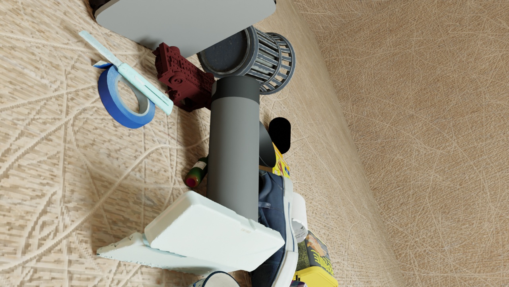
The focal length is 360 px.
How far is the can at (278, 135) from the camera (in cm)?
100.5
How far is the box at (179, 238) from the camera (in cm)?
42.4
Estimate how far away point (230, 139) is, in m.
0.552
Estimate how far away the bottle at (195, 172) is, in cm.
60.8
